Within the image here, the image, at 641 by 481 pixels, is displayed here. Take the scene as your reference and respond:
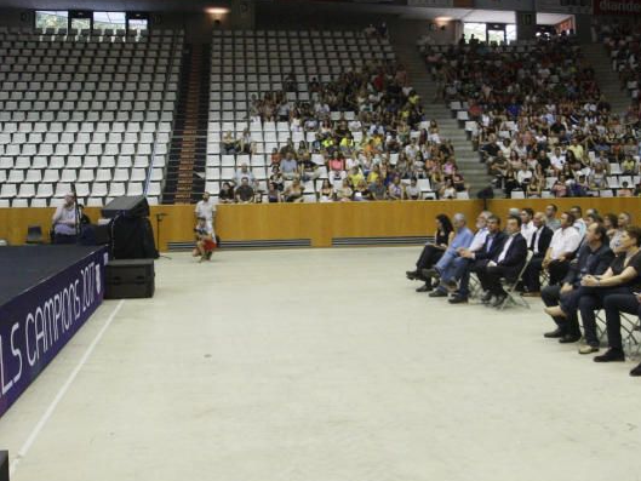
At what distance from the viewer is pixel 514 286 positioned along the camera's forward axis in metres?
9.76

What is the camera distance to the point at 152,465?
4.53 m

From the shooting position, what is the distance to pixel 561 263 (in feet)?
32.2

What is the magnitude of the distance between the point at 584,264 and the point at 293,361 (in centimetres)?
344

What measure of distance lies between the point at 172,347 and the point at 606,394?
413cm

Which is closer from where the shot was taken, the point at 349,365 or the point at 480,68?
the point at 349,365

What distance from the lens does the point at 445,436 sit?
488 centimetres

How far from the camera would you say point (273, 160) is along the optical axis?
63.0ft

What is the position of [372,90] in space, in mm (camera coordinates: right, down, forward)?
(1598, -4596, 22931)

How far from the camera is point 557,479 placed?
13.6ft

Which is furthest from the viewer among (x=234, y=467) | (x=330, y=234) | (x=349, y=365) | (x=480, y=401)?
(x=330, y=234)

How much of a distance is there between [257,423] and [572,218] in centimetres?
638

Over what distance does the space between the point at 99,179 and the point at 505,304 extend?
11471mm

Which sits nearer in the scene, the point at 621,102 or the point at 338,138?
the point at 338,138

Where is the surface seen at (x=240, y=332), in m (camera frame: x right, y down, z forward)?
(-0.86, 0.99, 8.43)

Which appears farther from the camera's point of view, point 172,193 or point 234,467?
point 172,193

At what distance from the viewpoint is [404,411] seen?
5.44 metres

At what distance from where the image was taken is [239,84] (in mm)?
23013

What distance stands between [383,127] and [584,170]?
5507 millimetres

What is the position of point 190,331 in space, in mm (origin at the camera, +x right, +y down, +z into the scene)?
(-1418, 988, 8529)

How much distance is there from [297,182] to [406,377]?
39.9ft

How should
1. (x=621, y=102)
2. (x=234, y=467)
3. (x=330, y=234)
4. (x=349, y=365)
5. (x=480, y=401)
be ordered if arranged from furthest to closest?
(x=621, y=102), (x=330, y=234), (x=349, y=365), (x=480, y=401), (x=234, y=467)

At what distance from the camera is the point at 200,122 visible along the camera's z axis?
21.7 m
